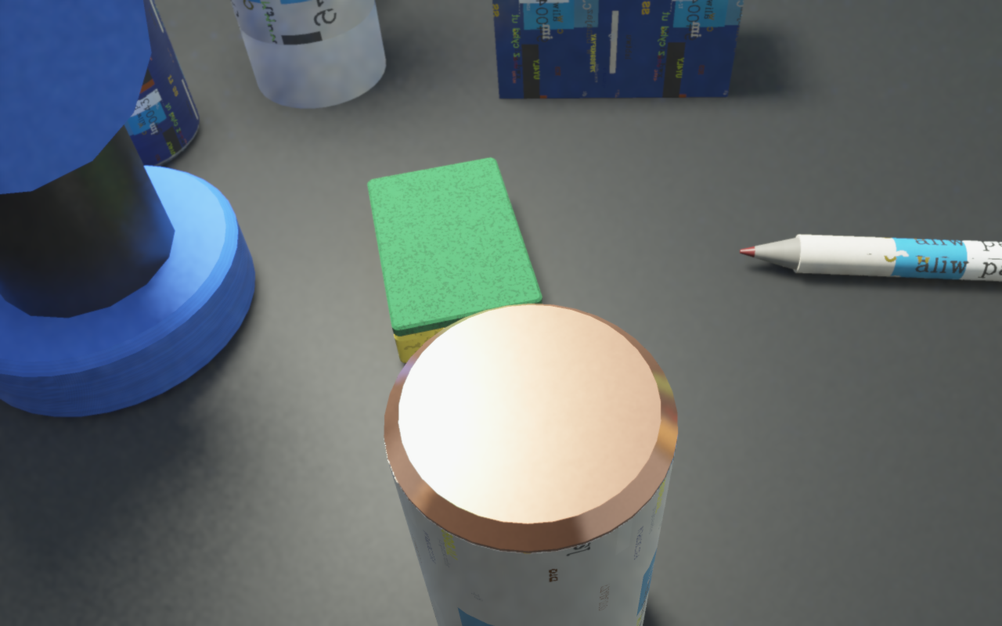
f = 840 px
Along the camera's optical axis, how much farther is the sponge at (448, 249) than the point at (453, 353)? I need it in inches.
=> 6.4 inches.
Along the camera's optical axis, how much farther is the point at (967, 332) than the point at (578, 577)? I need it in inches.
=> 6.4 inches.
Along the camera's optical axis, how much farther is the point at (718, 380) than the can at (533, 467)? I need it in inches.
=> 6.3 inches.
